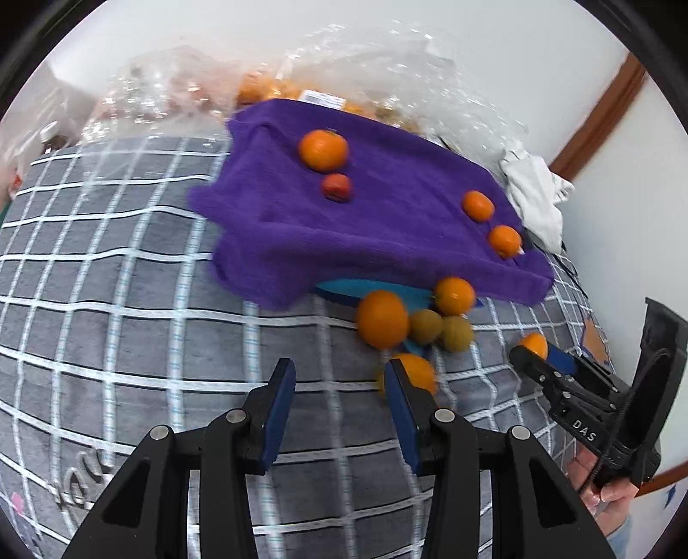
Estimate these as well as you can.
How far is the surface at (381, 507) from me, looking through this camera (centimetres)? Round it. 11 centimetres.
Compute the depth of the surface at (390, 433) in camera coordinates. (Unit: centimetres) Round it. 14 centimetres.
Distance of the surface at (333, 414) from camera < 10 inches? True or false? True.
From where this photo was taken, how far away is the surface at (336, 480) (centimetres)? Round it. 11 centimetres.
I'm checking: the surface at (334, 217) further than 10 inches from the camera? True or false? False.
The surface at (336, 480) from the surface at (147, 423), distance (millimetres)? 101 millimetres.
